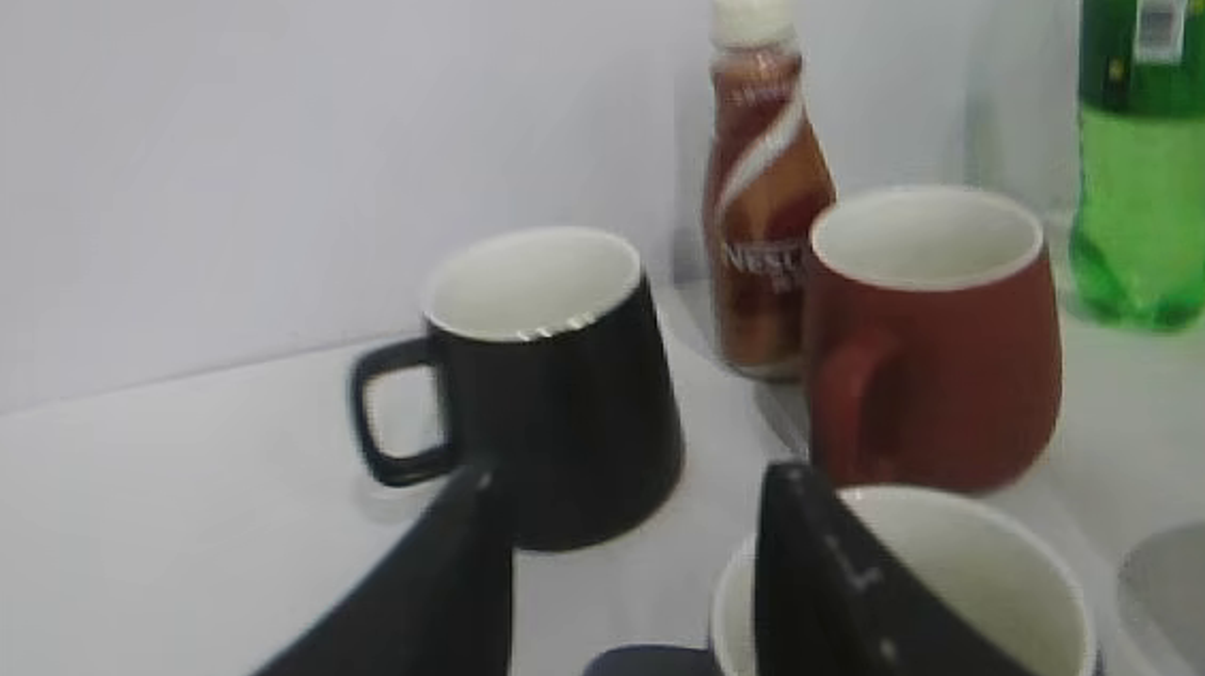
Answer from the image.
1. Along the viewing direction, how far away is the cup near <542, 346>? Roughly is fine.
about 34 cm
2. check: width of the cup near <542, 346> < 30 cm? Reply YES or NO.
YES
